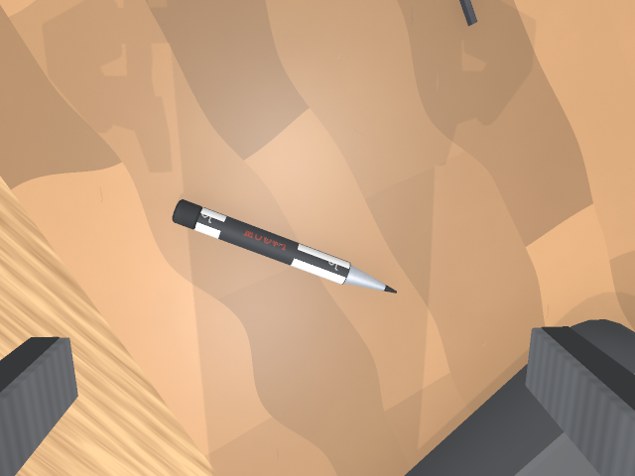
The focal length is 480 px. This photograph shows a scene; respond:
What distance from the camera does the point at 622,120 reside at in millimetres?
217

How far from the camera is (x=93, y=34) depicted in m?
0.19

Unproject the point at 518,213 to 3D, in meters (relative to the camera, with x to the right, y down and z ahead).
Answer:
(0.094, -0.011, 0.224)

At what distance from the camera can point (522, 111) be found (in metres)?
0.21

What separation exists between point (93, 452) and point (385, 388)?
150mm

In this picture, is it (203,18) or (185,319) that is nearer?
(203,18)

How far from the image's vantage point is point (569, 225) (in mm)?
227

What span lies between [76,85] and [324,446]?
206 millimetres

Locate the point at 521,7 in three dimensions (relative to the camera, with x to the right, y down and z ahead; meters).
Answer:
(0.087, -0.098, 0.203)

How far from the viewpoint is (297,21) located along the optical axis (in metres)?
0.20

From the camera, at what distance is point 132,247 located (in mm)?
215

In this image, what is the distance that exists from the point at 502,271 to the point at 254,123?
0.446 ft

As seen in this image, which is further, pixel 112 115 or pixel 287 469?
pixel 287 469

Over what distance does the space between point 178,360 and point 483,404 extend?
156 millimetres

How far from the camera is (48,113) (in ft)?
0.66

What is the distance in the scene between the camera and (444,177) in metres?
0.22
